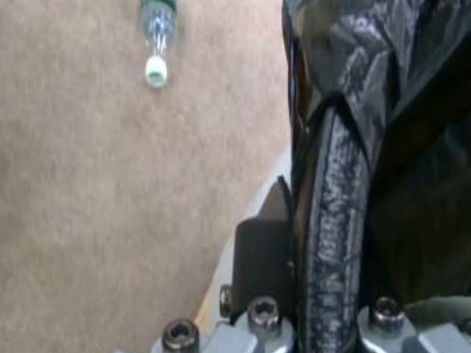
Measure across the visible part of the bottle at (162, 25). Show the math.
Physical size ≈ 5.3 cm
Edges: (142, 25), (175, 26)
Apparent size = √((175 - 142)² + (26 - 25)²) = 33 px
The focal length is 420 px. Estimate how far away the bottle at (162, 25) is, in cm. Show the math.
Distance = focal length · physical size / apparent size = 420 · 5.3 / 33 = 67.5 cm
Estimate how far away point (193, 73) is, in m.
0.72
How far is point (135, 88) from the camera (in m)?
0.65
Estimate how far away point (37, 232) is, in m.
0.50
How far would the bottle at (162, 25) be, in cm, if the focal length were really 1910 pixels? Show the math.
Distance = focal length · physical size / apparent size = 1910 · 5.3 / 33 = 306.8 cm
